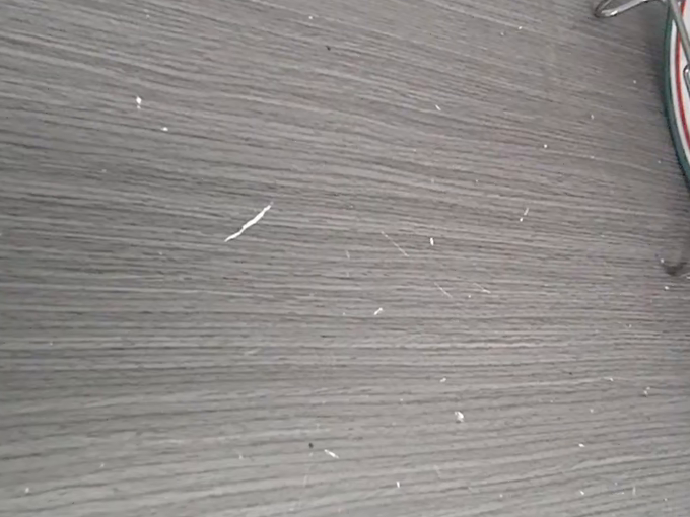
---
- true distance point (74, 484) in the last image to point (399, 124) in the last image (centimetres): 18.9
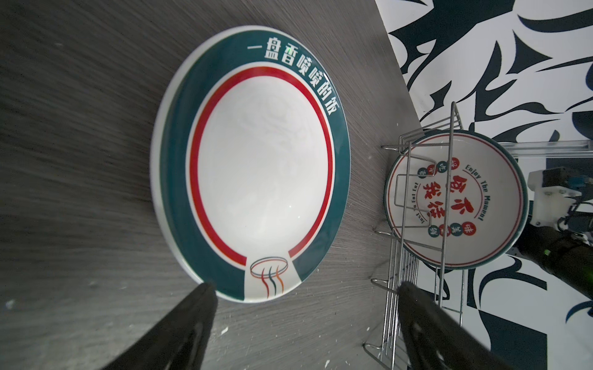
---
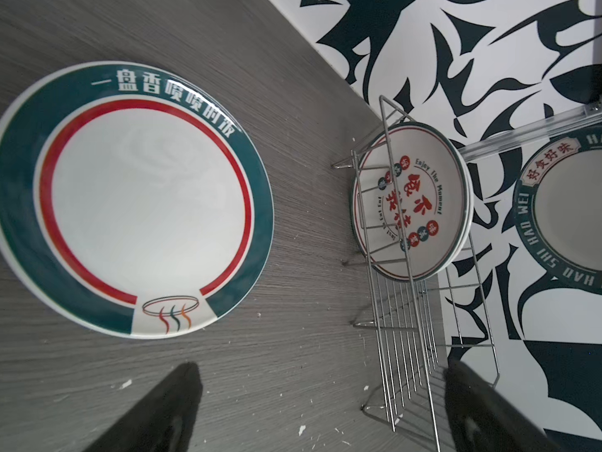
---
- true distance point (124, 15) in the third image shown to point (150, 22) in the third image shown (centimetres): 2.2
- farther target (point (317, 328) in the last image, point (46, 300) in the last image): point (317, 328) in the last image
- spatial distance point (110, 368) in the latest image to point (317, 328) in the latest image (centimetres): 21.8
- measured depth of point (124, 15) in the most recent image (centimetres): 24.8
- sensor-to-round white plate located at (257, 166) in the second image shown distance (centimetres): 17.3
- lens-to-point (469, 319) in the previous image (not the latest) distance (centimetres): 61.8
